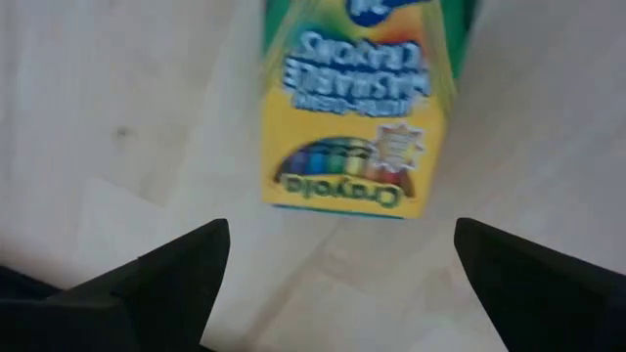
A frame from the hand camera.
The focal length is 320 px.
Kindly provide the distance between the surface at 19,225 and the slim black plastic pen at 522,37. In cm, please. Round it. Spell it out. Slim black plastic pen not visible
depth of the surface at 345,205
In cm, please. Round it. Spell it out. Fourteen centimetres
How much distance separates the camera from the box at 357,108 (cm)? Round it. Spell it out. Twelve centimetres
